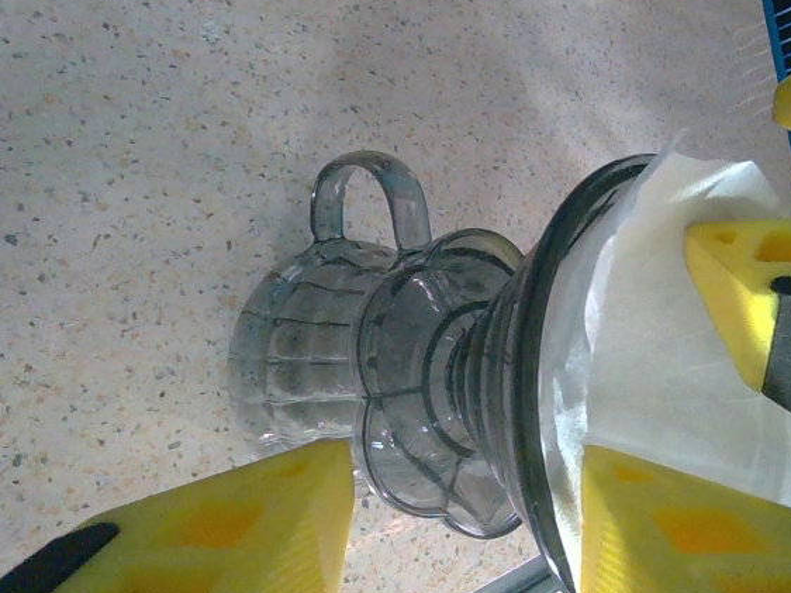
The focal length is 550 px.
Input: Horizontally in the photo, is the path from the filter at (662, 342) to the dripper at (451, 400) to the right or to the left?
Output: Left
Input: gripper goes 9 centimeters forward, fingertips short of the dripper at (451, 400)? Answer yes or no.
Output: No
